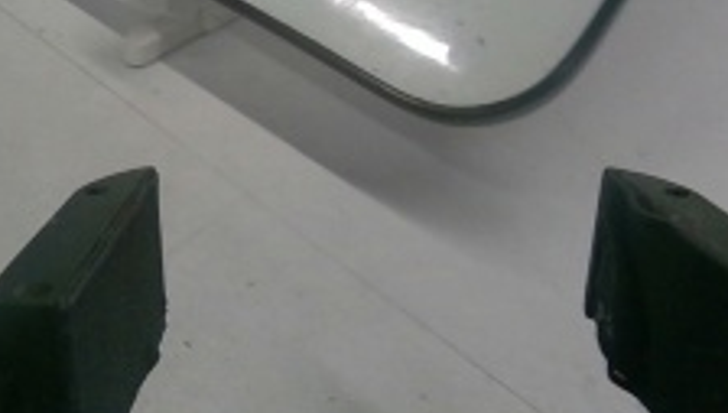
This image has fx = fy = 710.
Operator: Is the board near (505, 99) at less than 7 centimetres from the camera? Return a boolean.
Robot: False
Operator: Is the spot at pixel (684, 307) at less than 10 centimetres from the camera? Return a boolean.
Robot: True
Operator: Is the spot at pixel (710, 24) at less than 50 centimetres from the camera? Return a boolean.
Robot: True
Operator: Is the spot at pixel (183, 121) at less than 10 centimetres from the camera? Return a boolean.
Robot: False
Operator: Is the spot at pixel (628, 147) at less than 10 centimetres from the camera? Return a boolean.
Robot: False
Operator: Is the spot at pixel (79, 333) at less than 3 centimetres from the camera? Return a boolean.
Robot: False
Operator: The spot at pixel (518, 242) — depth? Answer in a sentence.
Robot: From the viewpoint of this photo, the spot at pixel (518, 242) is 18.4 centimetres away.
